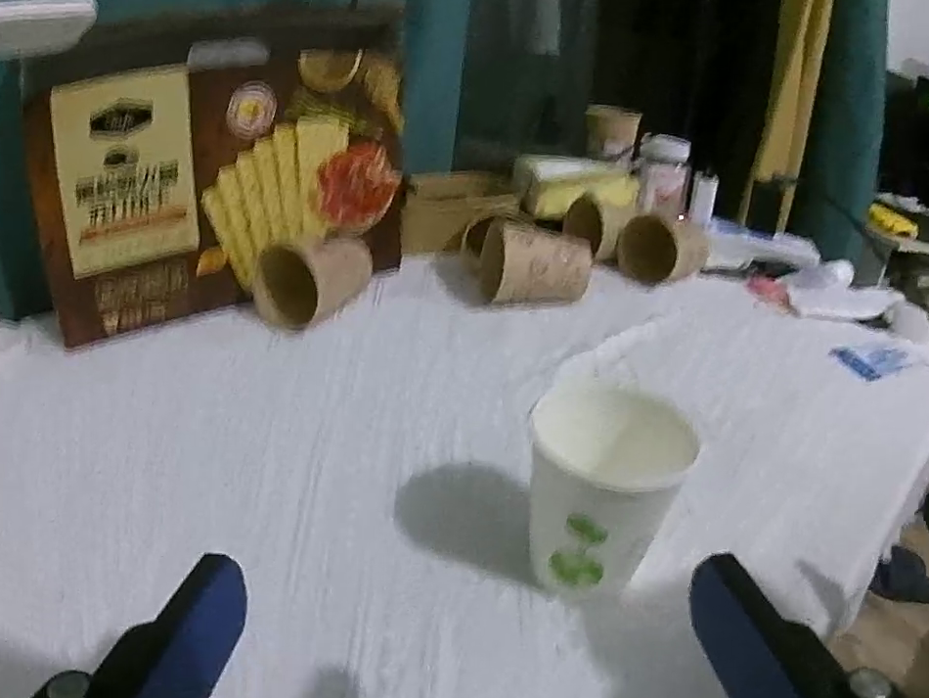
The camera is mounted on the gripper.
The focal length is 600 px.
The brown cracker box near (x=181, y=143) is bigger than the white paper cup near (x=610, y=452) in real life: false or true?
1) true 2) false
1

With a depth crop keeping only points farther than some threshold, which of the brown cup near (x=306, y=280) or the white paper cup near (x=610, y=452) could be kept while the other is removed?
1) the white paper cup 2) the brown cup
2

Asked which side of the white paper cup near (x=610, y=452) the brown cup near (x=306, y=280) is on, which answer would be the truth, left or right?
1) left 2) right
1

Does dragging the brown cracker box near (x=181, y=143) rightward take it away from the middle of the image?
1) yes 2) no
2

Which of the brown cracker box near (x=181, y=143) or the white paper cup near (x=610, y=452) would a compact lightbox more easily hold for photographing?
1) the white paper cup 2) the brown cracker box
1

A list sorted from nearest to farthest from the camera puts the brown cup near (x=306, y=280) before the white paper cup near (x=610, y=452). Is that order correct or wrong?
1) wrong 2) correct
1

